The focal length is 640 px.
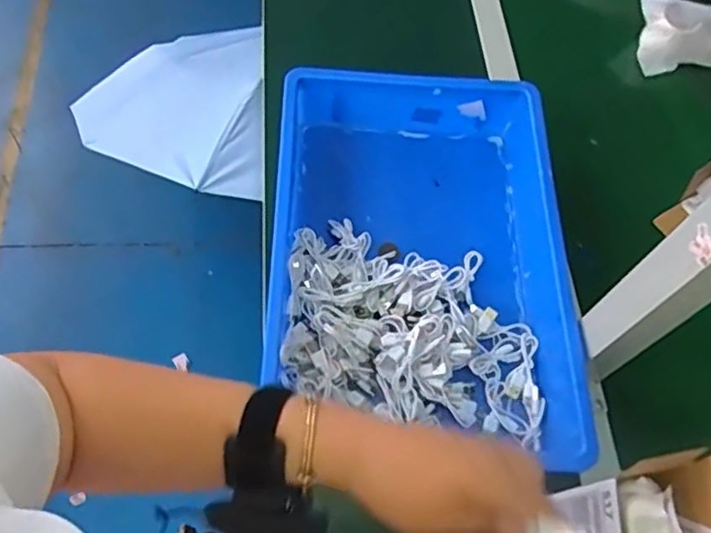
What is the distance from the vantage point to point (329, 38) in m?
1.82

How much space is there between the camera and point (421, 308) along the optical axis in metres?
0.67

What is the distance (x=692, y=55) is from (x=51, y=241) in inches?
58.22

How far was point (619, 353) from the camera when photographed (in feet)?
1.92

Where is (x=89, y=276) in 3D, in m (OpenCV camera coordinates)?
(-0.712, 0.028, 1.672)

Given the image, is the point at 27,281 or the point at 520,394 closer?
the point at 520,394

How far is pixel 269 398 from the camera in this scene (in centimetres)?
36.2

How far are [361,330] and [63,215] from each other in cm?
130.1

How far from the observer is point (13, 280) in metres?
1.66

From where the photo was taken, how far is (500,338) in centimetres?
67.1

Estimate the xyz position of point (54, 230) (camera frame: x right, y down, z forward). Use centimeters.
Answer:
(-80.1, -9.7, 165.5)

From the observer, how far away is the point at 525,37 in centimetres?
111.1

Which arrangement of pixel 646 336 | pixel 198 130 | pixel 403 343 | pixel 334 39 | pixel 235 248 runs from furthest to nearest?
pixel 334 39, pixel 235 248, pixel 198 130, pixel 403 343, pixel 646 336

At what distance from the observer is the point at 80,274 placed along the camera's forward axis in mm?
1671

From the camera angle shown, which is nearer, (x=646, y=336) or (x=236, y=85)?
(x=646, y=336)

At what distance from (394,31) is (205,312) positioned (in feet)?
3.20

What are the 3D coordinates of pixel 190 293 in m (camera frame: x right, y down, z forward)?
(-0.428, 0.070, 1.628)

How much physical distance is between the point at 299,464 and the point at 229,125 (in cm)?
71.8

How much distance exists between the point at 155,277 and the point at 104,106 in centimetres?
61.5

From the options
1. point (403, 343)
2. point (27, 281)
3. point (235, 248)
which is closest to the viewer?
point (403, 343)

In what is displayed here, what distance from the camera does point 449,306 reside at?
0.67 meters

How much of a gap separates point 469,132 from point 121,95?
25.45 inches

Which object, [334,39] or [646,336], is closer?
[646,336]
